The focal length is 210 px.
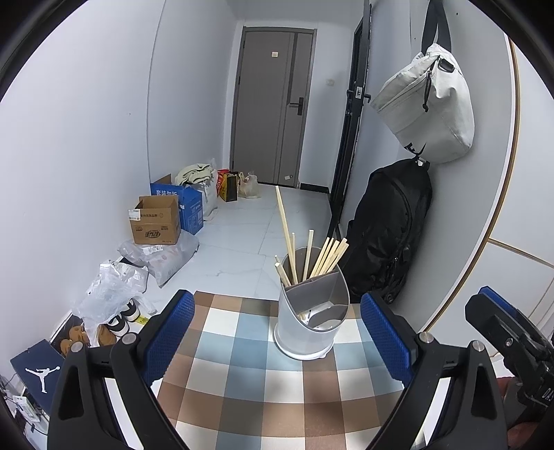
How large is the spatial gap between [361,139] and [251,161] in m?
1.60

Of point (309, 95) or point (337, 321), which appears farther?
point (309, 95)

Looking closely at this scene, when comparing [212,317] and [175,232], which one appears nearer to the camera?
[212,317]

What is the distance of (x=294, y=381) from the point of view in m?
0.30

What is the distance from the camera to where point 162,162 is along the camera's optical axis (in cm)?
126.8

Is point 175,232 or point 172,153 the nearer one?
point 175,232

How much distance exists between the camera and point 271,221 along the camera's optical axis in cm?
175.1

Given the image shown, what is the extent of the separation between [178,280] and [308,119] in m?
2.12

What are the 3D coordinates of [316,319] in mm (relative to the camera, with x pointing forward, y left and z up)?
(303, -61, -127)

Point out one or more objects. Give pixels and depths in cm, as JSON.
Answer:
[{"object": "holder", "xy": [312, 318], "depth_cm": 29.8}, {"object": "chopsticks", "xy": [324, 254], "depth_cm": 34.5}]

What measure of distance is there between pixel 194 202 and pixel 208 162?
0.96 m

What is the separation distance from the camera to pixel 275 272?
3.947ft

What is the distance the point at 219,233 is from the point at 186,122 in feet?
3.14

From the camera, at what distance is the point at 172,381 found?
0.26 meters

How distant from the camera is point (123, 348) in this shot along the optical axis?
2.24 inches

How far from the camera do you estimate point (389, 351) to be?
7.2cm

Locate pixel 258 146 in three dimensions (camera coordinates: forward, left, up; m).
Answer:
(2.423, 0.220, 1.082)

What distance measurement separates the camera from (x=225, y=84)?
1.93m
